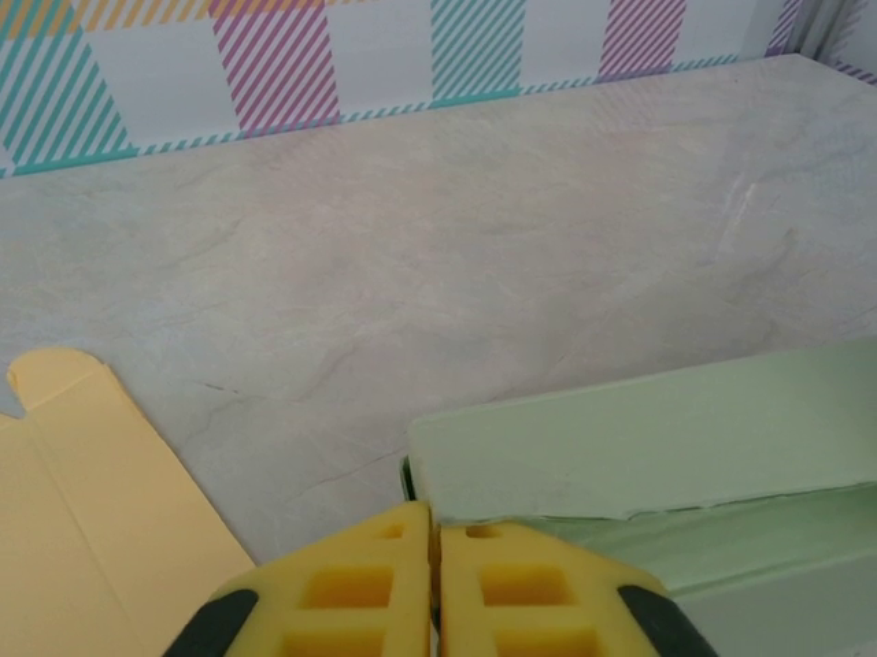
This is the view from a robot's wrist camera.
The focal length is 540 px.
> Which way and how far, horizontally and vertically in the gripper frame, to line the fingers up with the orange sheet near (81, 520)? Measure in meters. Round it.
left 0.14 m, then down 0.08 m
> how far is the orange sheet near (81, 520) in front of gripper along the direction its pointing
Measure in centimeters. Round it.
about 8 cm
